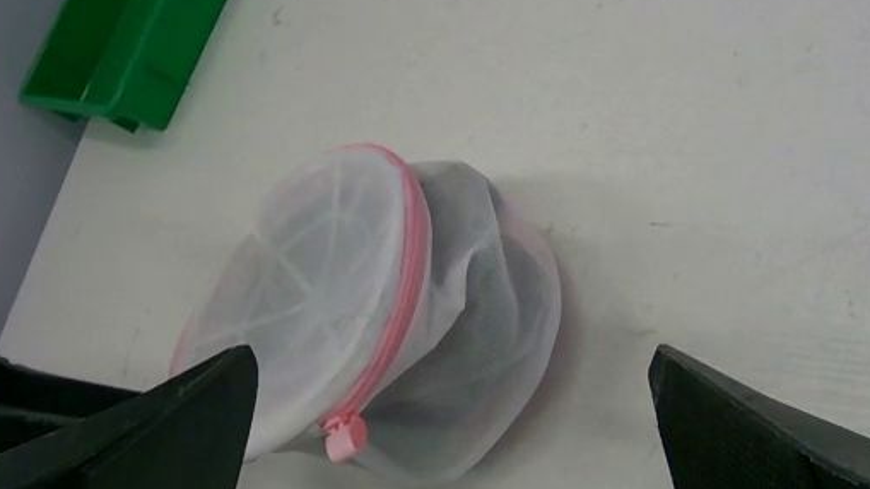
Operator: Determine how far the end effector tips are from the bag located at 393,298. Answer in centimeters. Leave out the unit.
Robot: 12.0
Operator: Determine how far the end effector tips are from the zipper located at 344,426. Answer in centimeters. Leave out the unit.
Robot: 12.0
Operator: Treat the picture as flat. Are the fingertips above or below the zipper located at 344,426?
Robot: above
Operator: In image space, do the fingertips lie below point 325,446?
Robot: no
